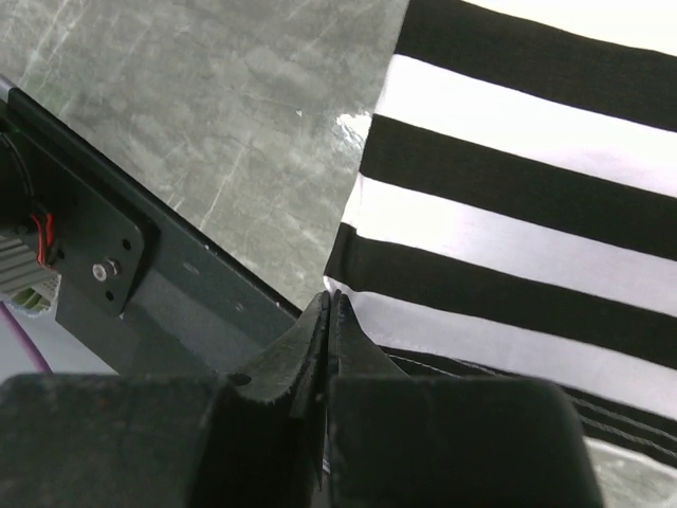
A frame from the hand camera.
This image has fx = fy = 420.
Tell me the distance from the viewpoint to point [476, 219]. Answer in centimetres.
15.5 cm
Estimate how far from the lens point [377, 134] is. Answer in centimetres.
16.1 cm
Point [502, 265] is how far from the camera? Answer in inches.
6.1 in
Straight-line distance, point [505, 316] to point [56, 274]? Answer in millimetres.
267 mm
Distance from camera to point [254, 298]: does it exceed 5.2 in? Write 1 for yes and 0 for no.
1
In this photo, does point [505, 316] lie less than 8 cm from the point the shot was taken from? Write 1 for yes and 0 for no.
0
